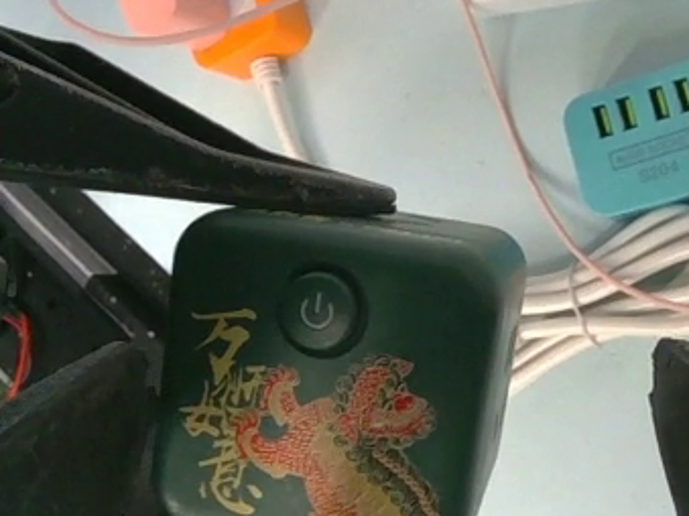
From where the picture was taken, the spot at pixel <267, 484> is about 14.6 centimetres away.
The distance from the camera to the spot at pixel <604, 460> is 35.8 centimetres.
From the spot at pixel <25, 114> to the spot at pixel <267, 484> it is 6.9 centimetres.
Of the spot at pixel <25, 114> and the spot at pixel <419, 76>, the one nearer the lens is the spot at pixel <25, 114>.
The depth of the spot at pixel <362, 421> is 14.1 centimetres.
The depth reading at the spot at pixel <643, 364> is 35.0 centimetres.
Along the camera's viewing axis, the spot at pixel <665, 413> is 13.8 centimetres out.
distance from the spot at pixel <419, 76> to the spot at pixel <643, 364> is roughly 16.0 centimetres
